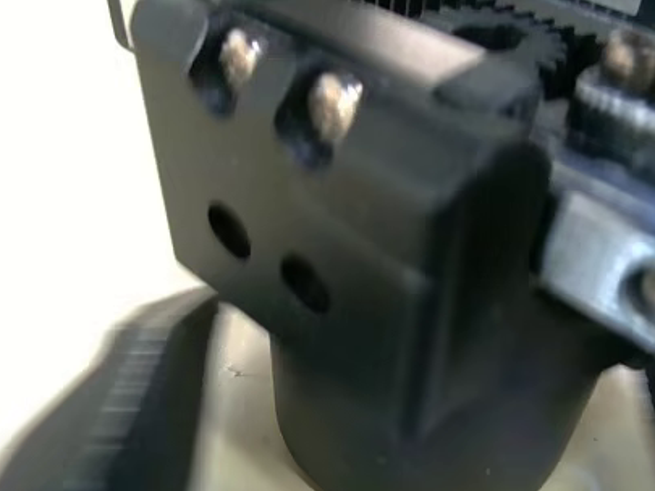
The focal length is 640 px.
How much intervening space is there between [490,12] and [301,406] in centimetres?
5.2

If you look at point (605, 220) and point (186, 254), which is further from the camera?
point (186, 254)

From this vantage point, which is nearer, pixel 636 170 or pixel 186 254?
pixel 636 170

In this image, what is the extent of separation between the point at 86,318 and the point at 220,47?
0.068 m

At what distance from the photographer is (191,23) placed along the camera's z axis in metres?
0.055

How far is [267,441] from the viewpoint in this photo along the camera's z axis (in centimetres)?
9.4

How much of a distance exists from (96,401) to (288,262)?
2.5 centimetres

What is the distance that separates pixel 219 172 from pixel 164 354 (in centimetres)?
2.3

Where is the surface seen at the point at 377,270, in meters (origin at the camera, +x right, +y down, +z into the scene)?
(0.004, 0.002, 0.049)

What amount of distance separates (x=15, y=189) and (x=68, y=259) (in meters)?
0.026

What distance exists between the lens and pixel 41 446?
0.061 m

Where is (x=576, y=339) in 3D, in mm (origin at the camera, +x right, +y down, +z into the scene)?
(27, 10, 65)

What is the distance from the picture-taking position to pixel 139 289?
11.3 centimetres

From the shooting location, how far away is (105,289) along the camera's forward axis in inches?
4.44

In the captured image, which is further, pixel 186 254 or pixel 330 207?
pixel 186 254

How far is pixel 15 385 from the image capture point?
99 millimetres

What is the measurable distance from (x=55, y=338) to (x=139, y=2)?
0.065 metres

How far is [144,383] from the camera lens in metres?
0.066

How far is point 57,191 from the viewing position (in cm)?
13.2

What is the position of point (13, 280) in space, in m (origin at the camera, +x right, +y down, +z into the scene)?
(-0.055, 0.006, 0.115)

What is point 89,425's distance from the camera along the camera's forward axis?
0.062 metres
